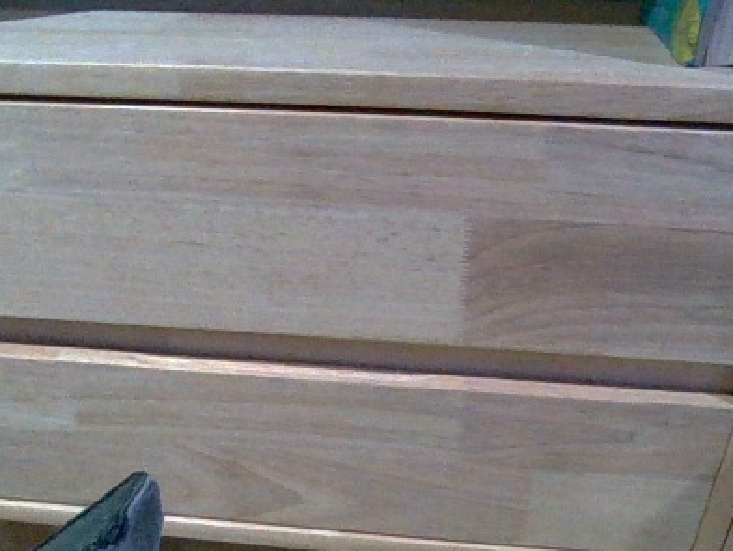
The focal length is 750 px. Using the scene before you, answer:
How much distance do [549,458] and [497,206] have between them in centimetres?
17.3

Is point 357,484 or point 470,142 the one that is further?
point 357,484

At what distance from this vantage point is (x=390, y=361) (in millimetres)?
453

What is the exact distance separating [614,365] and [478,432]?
9.2 centimetres

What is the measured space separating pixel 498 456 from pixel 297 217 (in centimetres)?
19.7

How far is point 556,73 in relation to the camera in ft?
1.218

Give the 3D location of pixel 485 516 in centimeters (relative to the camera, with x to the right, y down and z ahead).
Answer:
(8.1, 16.2, 48.8)

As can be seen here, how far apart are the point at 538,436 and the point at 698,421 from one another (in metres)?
0.095

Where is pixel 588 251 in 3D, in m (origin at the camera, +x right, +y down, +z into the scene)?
(0.117, -0.012, 0.392)

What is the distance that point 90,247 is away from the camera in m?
0.433

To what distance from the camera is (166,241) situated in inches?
16.69

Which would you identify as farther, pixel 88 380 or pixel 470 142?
pixel 88 380

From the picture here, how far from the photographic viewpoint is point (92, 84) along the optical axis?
394 mm

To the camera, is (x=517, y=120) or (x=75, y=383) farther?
(x=75, y=383)

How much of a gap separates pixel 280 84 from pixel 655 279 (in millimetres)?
218

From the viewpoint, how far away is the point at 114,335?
472mm

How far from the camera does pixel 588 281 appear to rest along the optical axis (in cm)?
39.9

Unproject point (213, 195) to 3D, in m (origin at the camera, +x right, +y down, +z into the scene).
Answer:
(-0.081, -0.042, 0.407)

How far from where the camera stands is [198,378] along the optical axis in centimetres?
46.4

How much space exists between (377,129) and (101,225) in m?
0.167

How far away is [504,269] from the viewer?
0.403m
